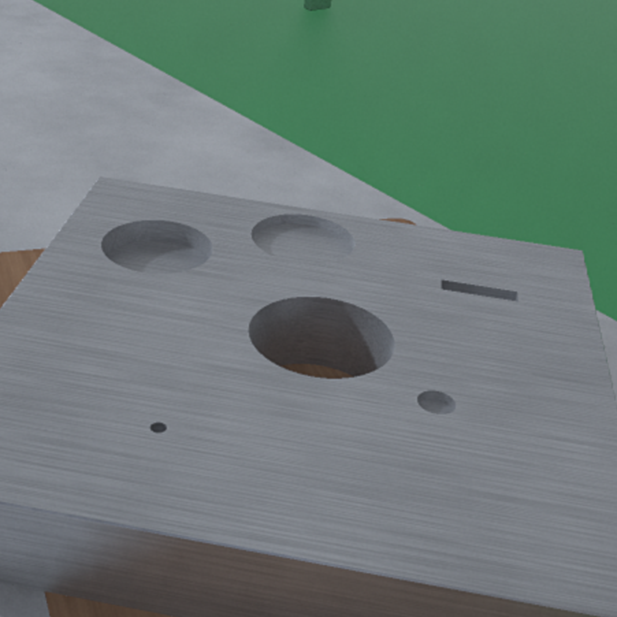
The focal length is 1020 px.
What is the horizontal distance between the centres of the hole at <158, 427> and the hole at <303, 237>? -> 13.0 centimeters
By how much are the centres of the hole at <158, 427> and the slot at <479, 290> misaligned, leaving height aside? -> 14.3 centimeters
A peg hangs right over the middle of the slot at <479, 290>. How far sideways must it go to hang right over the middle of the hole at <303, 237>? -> 7.1 centimeters
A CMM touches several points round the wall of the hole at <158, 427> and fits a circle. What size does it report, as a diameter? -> 0.5 centimeters
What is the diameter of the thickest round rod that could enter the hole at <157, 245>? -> 4.2 centimeters
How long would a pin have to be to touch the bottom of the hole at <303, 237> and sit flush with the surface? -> 0.4 centimeters
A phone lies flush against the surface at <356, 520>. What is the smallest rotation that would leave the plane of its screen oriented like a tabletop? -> 0°
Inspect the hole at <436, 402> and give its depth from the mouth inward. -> 0.3 centimeters
